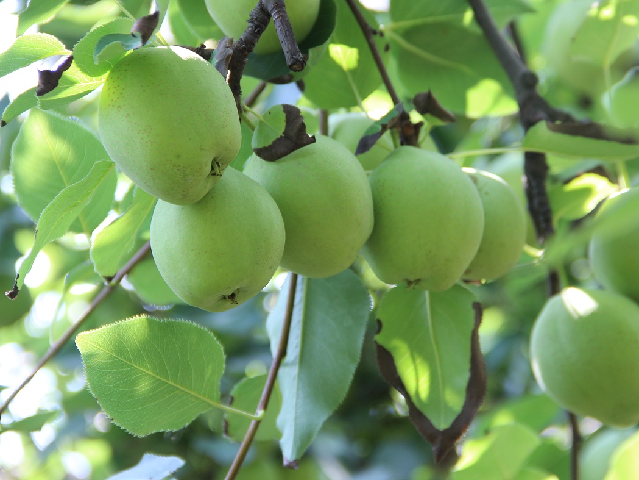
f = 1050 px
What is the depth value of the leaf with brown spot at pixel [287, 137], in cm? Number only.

43.1

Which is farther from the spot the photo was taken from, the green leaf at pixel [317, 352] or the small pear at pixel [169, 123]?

green leaf

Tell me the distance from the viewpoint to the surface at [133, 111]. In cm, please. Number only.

38.5

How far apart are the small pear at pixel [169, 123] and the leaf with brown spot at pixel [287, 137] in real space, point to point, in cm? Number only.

6.1

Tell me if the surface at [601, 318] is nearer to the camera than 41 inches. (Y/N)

Y.

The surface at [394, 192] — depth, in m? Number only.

0.453

